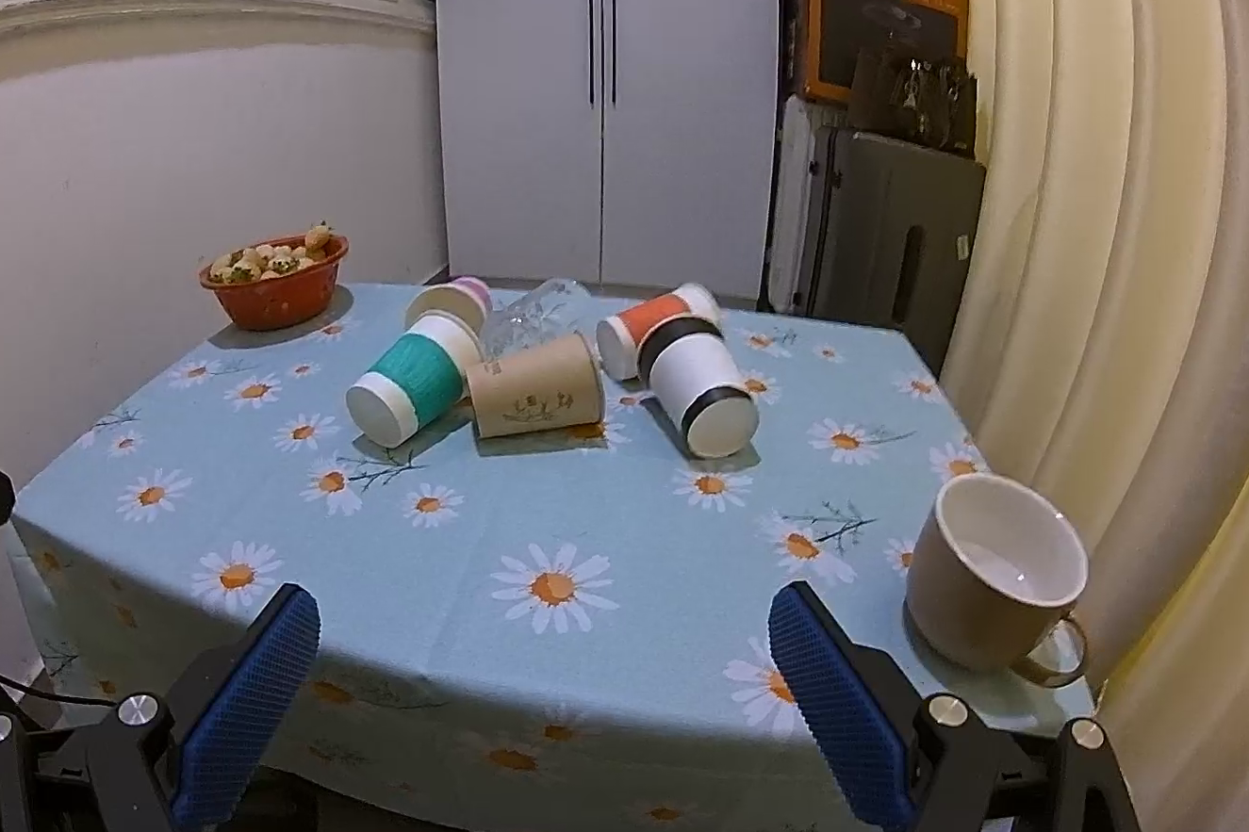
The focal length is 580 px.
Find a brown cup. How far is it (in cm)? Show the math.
Position in the image: (538, 398)
Endpoints: (470, 395), (599, 376)
Apparent span = √((599 − 470)² + (395 − 376)²) = 130 px
Physical span ≈ 8.9 cm
Depth = focal length × physical span ÷ apparent span = 580 × 8.9 ÷ 130 = 39.7 cm
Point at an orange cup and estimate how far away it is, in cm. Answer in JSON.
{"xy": [638, 326], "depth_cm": 46.1}
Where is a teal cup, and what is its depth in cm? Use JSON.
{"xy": [416, 379], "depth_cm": 39.8}
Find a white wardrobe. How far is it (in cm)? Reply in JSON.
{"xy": [604, 44], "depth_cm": 138.1}
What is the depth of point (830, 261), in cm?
114.0
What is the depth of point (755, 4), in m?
1.203
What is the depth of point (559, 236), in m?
1.750
